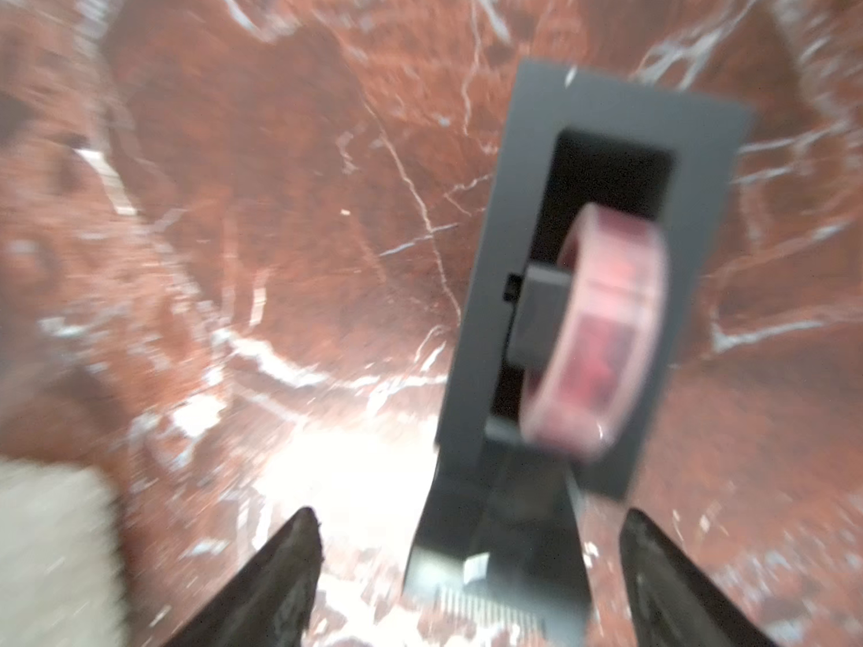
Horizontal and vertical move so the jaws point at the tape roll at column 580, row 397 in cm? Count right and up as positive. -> (1.9, 4.4)
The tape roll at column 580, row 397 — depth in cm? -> 6.8
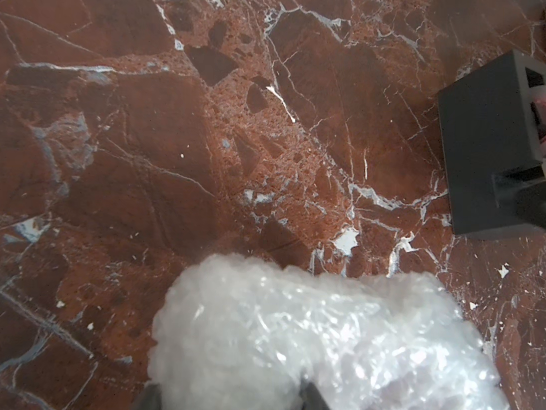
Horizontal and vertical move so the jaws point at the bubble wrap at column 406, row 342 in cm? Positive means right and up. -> (5.3, 1.0)
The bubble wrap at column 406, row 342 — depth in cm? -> 10.0
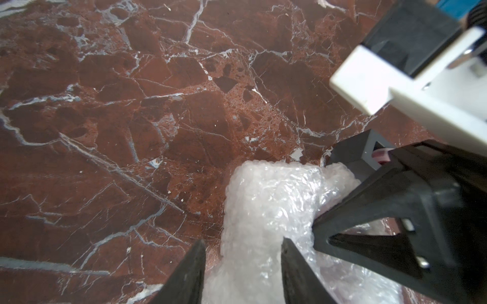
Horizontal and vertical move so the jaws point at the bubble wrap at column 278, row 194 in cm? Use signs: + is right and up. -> (2.3, 1.4)
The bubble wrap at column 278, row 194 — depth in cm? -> 11.2
